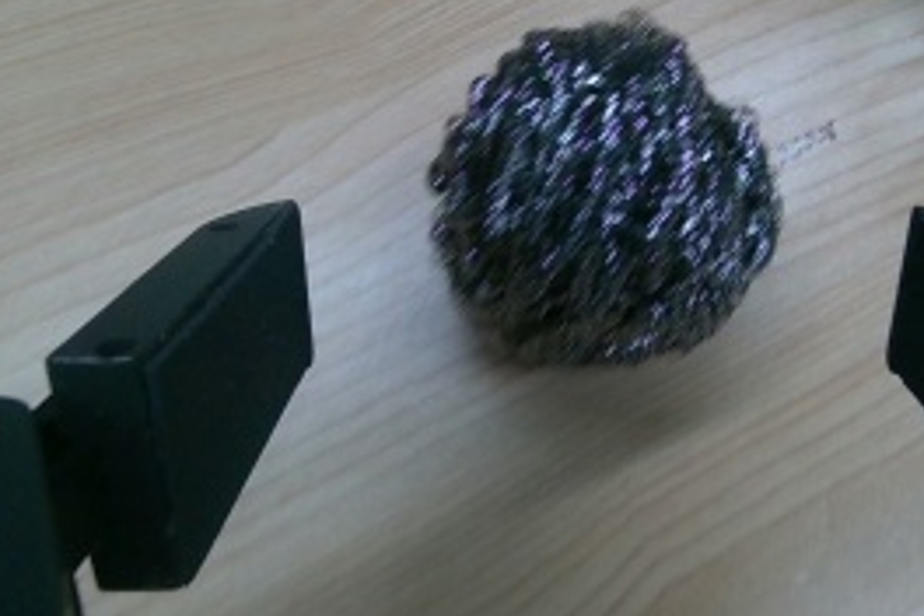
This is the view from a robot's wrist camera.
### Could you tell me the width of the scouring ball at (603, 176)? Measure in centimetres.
6 centimetres

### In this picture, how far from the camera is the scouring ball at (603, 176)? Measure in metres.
0.11 metres

